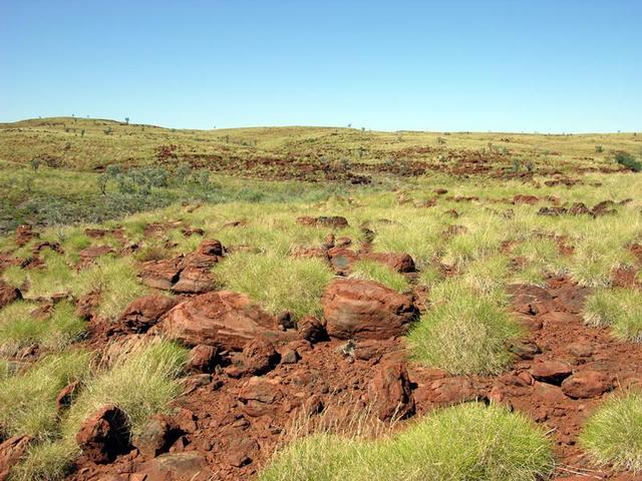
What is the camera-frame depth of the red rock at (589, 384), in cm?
380.9
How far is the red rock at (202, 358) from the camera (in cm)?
490.2
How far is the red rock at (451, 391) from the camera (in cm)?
390.0
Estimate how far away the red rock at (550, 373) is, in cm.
406.2
